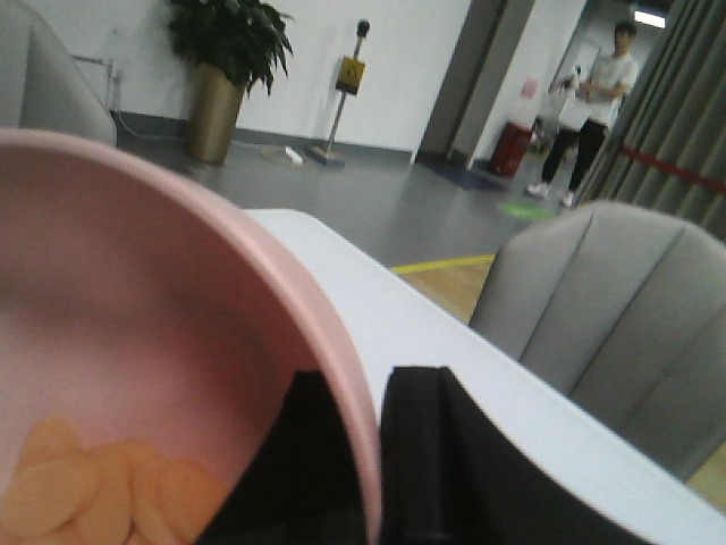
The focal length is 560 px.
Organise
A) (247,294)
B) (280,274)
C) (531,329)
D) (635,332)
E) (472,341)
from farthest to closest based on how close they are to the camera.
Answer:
(531,329) > (635,332) > (472,341) > (247,294) > (280,274)

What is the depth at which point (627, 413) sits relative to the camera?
1001mm

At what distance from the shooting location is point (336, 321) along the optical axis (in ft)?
0.33

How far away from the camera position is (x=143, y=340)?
15.2cm

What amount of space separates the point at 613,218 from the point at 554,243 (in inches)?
4.74

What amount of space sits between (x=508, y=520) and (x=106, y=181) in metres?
0.09

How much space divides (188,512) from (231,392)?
3.1 cm

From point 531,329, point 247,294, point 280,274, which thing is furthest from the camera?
point 531,329

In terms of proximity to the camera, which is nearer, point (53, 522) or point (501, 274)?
point (53, 522)

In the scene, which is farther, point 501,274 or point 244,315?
point 501,274

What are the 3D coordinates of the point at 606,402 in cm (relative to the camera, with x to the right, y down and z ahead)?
(45.5, 26.4, 103.9)

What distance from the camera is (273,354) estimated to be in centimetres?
13.9

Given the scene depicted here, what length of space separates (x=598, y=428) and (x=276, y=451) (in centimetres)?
60.1

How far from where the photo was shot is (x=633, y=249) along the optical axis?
1.06 m

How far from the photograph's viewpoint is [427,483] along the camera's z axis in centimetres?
8.2

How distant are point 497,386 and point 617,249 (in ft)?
1.92

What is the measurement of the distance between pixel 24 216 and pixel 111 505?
76mm

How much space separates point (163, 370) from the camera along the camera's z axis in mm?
154

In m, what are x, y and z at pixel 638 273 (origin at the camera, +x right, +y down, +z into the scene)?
(0.521, 0.026, 1.053)

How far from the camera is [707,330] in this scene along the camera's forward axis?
0.94 meters

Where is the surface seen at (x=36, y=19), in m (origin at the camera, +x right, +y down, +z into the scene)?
(-0.513, -0.381, 0.895)

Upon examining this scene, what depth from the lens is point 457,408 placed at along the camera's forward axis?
0.308ft
